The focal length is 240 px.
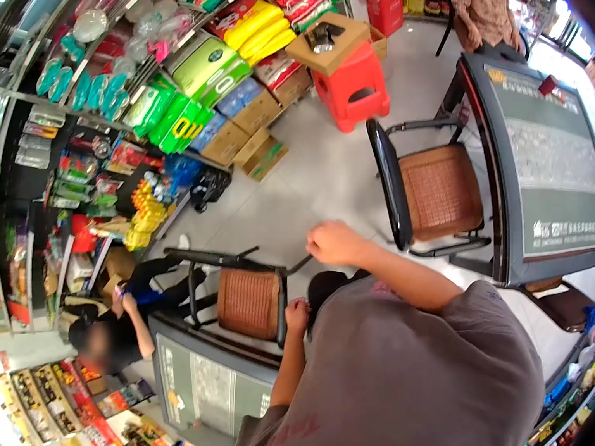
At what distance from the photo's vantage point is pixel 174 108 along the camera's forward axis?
3.075ft

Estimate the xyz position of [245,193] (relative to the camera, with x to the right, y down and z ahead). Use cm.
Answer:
(-36.6, -20.8, 165.4)

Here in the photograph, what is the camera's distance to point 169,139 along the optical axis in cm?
101.3

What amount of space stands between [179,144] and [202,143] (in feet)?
0.938

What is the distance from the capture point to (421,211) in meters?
0.919

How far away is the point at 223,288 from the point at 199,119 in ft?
2.942

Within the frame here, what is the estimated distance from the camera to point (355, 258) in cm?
43.5

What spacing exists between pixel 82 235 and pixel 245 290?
1340 mm

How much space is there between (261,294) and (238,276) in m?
0.156

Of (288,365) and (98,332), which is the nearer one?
(288,365)

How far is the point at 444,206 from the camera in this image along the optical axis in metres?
0.898

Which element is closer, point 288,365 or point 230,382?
point 288,365

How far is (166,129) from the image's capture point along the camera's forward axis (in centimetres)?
97.5

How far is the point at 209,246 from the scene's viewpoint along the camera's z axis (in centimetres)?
184.4

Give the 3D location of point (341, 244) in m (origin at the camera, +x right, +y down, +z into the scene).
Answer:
(0.086, 0.042, 0.454)

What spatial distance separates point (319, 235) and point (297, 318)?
0.958 feet

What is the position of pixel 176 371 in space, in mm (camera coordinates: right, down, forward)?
(-621, 785, 953)

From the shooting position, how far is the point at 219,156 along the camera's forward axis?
1543 mm

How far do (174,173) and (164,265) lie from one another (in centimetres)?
70.2

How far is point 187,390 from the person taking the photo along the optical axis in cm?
93.8
